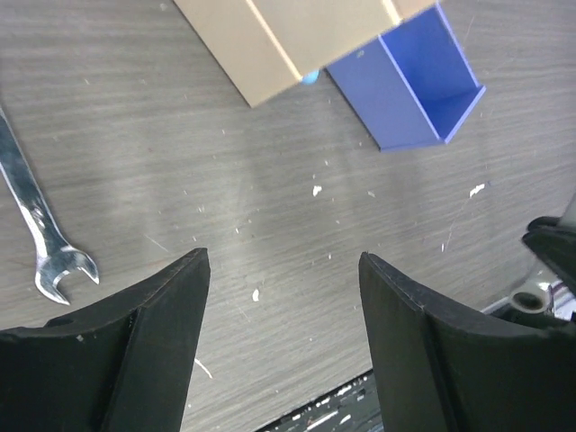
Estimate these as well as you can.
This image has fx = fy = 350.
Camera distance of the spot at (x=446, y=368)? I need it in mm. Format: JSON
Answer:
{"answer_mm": 67}
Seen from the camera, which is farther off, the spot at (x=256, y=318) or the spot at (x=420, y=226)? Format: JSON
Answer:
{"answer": "spot at (x=420, y=226)"}
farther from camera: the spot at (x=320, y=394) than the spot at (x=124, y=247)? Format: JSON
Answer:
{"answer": true}
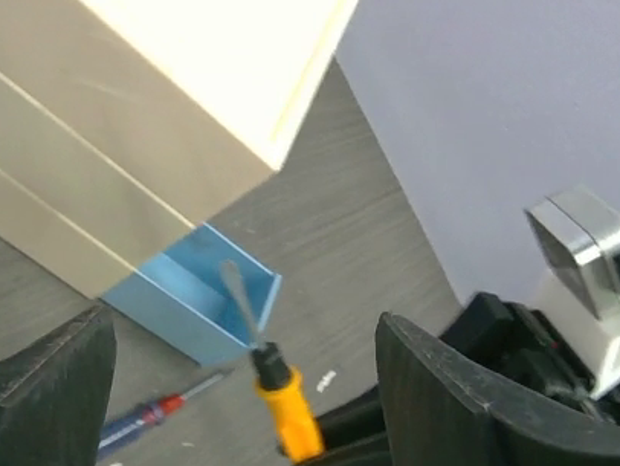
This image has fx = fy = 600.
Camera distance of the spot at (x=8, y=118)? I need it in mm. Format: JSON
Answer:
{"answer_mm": 325}
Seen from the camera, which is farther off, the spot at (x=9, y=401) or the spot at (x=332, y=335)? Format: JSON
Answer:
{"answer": "spot at (x=332, y=335)"}
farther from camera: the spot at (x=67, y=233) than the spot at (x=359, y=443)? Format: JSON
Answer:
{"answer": true}
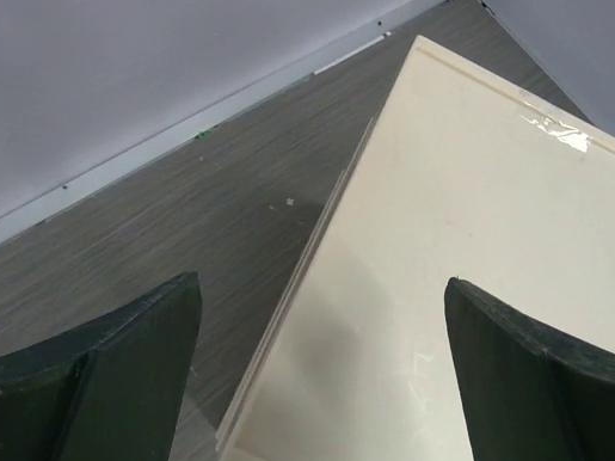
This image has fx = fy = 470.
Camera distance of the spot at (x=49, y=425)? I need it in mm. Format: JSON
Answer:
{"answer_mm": 70}
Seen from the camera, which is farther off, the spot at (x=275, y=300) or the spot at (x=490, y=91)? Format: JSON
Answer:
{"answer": "spot at (x=275, y=300)"}
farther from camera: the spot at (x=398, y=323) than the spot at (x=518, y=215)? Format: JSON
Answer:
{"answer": false}
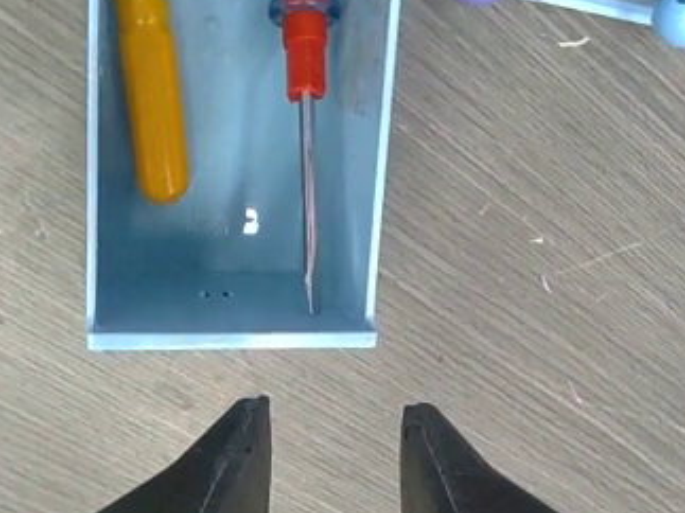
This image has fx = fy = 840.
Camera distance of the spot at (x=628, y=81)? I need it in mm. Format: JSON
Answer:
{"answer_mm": 317}
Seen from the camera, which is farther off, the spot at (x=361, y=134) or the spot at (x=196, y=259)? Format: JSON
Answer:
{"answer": "spot at (x=196, y=259)"}
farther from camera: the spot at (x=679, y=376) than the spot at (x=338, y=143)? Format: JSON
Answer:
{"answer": true}
